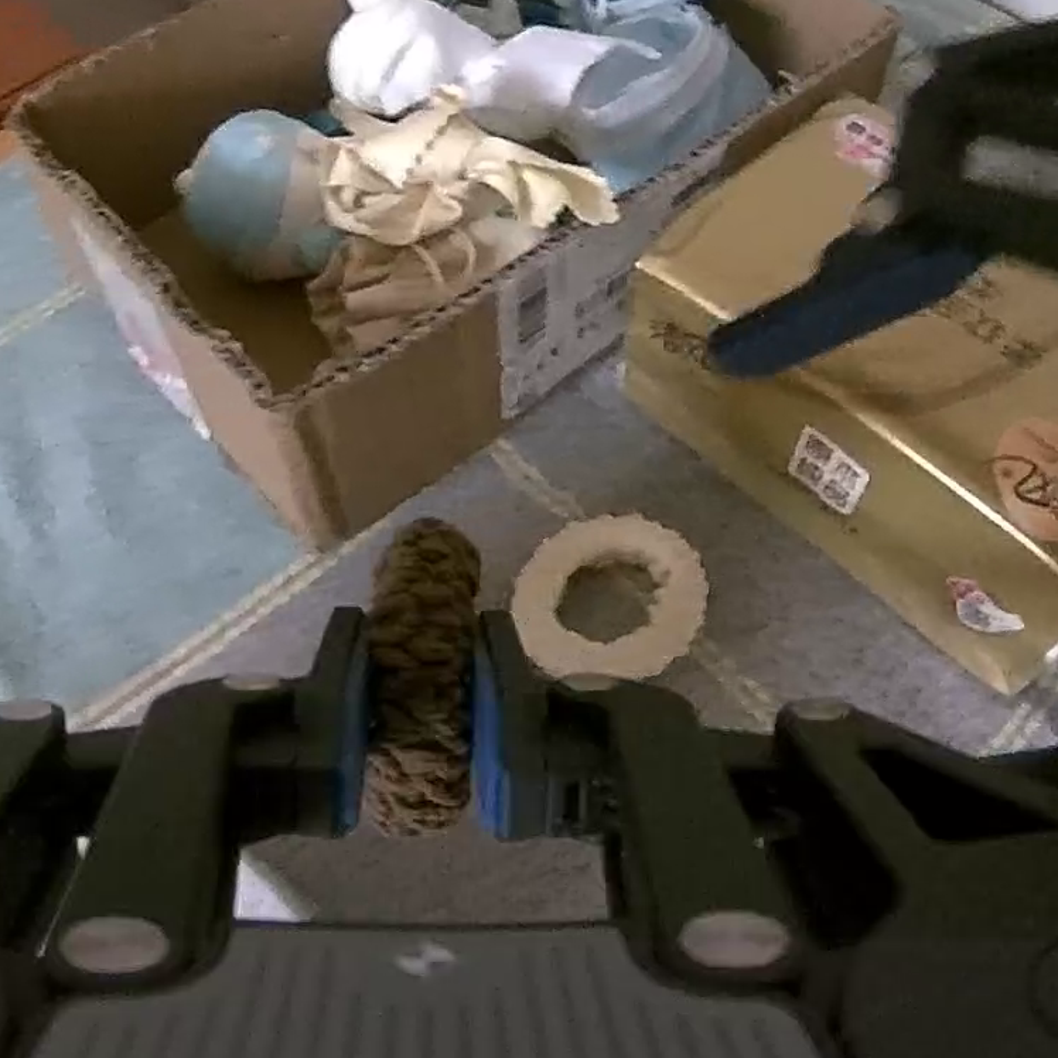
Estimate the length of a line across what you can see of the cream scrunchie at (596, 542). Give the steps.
Real span: about 4.6 cm
Opposite edges: (512, 597), (707, 597)
Apparent span = 707 - 512 = 195 px
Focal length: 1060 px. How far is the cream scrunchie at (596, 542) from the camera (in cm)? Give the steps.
Distance from the camera = focal length * real span / apparent span = 1060 * 4.6 / 195 = 25.0 cm
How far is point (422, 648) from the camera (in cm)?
14.3
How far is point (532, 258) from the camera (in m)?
0.23
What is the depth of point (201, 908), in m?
0.06
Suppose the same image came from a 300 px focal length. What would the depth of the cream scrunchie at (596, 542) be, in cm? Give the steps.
Distance from the camera = focal length * real span / apparent span = 300 * 4.6 / 195 = 7.1 cm
